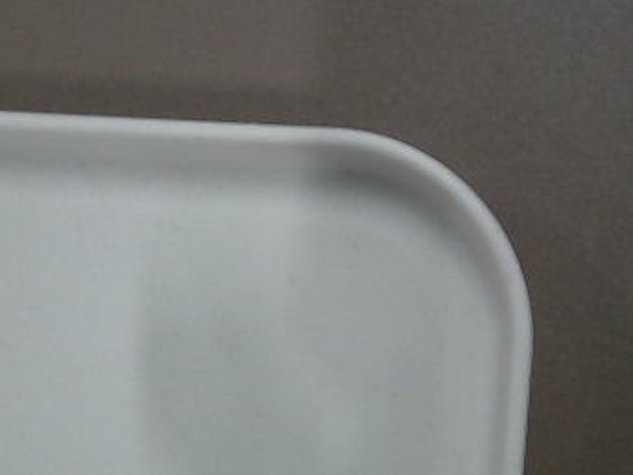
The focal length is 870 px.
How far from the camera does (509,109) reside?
0.15 meters

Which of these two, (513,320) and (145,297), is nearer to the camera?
(513,320)

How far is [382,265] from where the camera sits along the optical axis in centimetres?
15.6

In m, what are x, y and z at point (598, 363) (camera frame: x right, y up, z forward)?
(0.050, -0.022, 0.149)

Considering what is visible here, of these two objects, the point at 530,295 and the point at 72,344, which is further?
the point at 72,344

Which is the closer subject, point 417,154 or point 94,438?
point 417,154

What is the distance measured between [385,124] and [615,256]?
48mm

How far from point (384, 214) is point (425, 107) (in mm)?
21

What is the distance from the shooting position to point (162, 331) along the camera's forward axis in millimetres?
168

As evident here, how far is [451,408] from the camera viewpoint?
0.502ft

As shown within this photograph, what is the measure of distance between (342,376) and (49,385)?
58 millimetres

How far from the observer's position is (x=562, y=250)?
0.494ft

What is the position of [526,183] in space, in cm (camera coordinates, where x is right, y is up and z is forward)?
(3.7, 1.0, 15.2)

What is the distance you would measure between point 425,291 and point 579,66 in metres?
0.05

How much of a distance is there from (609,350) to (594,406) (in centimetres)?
1.0

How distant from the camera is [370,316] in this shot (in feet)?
0.52

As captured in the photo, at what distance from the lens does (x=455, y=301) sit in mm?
152

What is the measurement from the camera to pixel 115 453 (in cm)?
17.0

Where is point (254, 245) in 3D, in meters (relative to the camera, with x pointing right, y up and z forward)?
(-0.011, -0.001, 0.163)

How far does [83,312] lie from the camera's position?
0.17 m

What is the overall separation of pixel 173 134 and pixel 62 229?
0.03 meters
